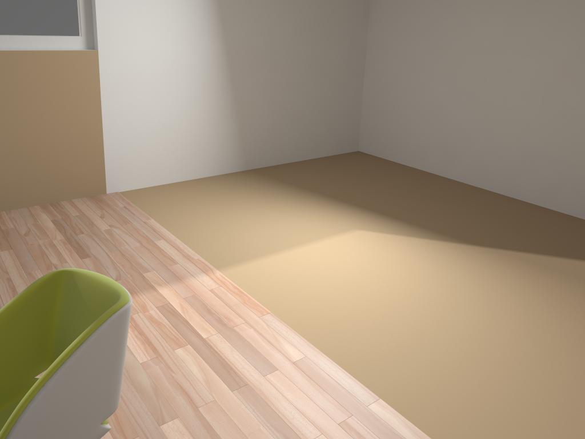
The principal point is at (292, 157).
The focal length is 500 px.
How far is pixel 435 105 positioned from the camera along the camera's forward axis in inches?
221

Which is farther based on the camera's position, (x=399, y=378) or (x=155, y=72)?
(x=155, y=72)

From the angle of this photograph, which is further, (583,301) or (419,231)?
(419,231)

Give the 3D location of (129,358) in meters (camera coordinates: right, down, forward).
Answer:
(-0.79, 0.97, 2.43)

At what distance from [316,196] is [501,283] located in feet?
6.45

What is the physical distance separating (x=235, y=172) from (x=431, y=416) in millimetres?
3694

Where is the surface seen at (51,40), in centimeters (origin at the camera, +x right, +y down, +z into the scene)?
(-200, -96, 417)

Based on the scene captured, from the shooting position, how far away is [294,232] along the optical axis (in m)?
3.98

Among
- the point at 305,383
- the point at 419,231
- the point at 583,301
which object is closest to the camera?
the point at 305,383

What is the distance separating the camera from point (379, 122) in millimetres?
6299

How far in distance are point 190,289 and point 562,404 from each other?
2.03 meters

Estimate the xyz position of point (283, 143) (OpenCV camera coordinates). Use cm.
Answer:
(-10, -16, 584)

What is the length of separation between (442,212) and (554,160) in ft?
3.85

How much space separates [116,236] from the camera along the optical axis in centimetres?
376

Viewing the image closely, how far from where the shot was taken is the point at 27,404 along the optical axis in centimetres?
122

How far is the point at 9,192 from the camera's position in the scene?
13.6 feet

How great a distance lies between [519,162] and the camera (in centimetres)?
492

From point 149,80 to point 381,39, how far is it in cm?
289

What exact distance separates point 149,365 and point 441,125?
4168mm

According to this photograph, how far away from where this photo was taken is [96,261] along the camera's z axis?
133 inches

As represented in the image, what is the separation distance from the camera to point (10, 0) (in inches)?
155

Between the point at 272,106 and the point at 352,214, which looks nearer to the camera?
the point at 352,214

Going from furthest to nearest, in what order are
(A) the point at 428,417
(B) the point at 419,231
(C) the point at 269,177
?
1. (C) the point at 269,177
2. (B) the point at 419,231
3. (A) the point at 428,417
